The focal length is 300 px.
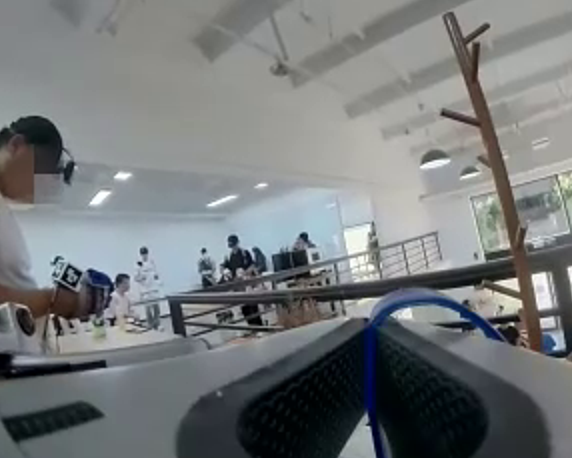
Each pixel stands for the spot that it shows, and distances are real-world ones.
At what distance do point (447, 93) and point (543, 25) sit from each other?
2012 millimetres

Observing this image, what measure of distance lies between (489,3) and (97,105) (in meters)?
4.778

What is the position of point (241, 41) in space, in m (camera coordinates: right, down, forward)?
(-0.594, -2.029, 3.023)

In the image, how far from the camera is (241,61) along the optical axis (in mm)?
3530

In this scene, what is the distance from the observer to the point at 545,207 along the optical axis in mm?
4924

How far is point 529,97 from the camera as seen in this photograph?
13.691 feet

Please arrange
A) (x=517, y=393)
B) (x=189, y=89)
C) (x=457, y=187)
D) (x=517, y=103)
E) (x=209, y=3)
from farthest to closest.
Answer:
1. (x=457, y=187)
2. (x=517, y=103)
3. (x=189, y=89)
4. (x=209, y=3)
5. (x=517, y=393)

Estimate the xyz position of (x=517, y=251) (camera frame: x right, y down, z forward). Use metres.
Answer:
(0.459, 0.063, 0.500)

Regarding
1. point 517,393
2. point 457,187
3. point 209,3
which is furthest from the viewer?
point 457,187

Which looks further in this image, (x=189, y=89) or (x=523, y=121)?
(x=523, y=121)

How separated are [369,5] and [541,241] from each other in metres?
6.003

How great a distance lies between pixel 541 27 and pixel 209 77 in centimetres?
486.6

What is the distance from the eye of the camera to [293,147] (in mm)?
4640

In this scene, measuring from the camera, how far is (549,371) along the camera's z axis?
5.5 centimetres

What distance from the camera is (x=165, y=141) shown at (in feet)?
11.786

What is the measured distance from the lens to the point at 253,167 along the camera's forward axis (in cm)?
426.3

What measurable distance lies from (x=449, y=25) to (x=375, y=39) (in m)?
3.472

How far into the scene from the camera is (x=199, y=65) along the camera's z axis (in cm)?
350.4

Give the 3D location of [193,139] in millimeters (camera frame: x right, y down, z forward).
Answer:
(-1204, -1092, 3788)

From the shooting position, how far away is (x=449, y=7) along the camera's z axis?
258.4cm

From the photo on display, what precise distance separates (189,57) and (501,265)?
3.791 m
